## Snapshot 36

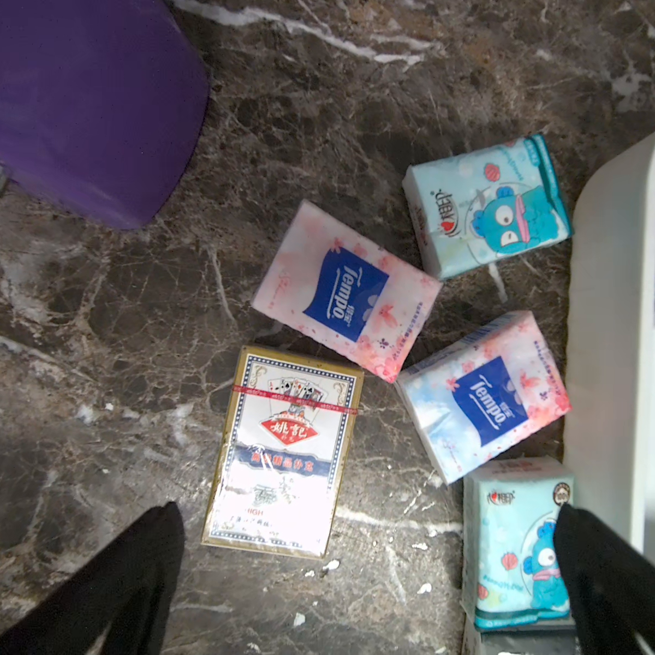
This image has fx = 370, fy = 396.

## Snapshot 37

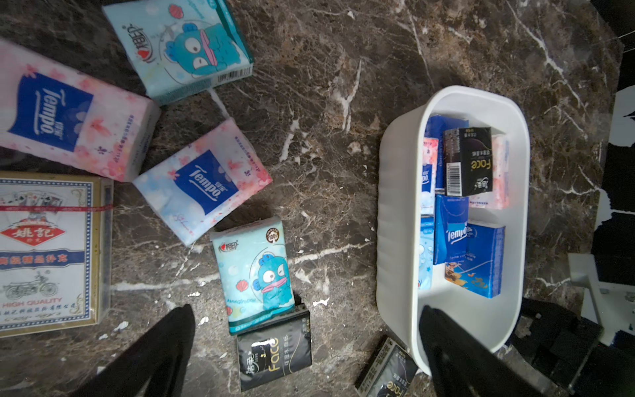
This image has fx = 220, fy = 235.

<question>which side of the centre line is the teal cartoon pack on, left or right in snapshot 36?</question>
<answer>right</answer>
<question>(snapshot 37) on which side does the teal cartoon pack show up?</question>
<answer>left</answer>
